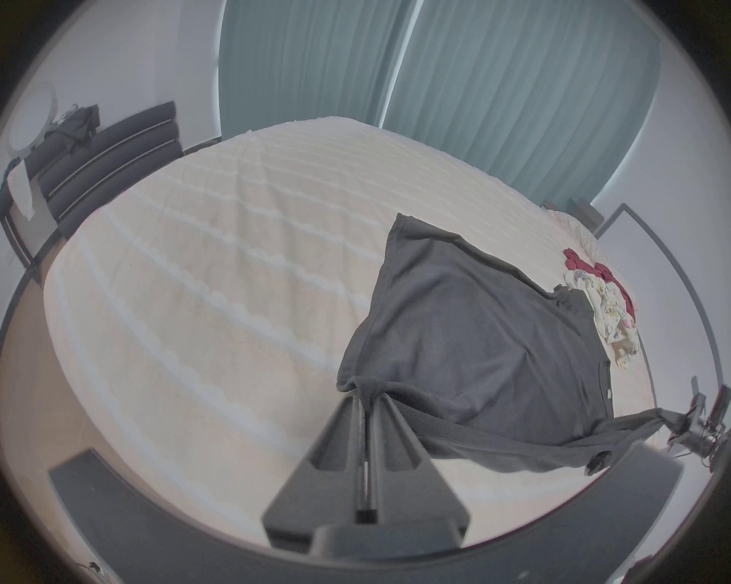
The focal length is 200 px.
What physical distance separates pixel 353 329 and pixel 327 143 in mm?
620

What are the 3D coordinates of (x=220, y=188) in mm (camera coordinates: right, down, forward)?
(-262, -189, 283)

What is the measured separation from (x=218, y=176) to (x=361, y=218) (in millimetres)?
311

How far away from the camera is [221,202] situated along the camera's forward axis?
0.850 ft

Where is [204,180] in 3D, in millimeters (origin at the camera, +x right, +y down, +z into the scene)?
(-316, -220, 289)

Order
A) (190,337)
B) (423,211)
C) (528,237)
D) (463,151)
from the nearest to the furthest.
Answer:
(190,337)
(423,211)
(528,237)
(463,151)

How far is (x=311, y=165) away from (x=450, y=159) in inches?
31.89

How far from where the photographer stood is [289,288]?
20.3 cm

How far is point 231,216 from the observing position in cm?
24.5

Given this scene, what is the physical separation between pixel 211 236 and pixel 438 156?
99.8 centimetres

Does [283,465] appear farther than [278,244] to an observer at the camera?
No

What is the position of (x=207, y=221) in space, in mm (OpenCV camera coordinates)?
(-228, -103, 230)

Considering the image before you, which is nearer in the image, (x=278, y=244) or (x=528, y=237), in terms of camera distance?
(x=278, y=244)

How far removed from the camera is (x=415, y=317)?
20.5cm

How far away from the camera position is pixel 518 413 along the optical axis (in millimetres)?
161

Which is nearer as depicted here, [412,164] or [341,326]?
[341,326]

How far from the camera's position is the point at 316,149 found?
47.5 centimetres

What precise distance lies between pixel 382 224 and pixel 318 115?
1.574 metres

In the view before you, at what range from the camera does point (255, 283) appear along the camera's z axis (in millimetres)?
195

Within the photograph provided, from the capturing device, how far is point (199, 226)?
8.74 inches

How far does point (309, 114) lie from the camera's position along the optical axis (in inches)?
46.72

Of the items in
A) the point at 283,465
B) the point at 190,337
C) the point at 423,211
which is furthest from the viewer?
the point at 423,211

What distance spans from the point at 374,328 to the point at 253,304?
0.402ft
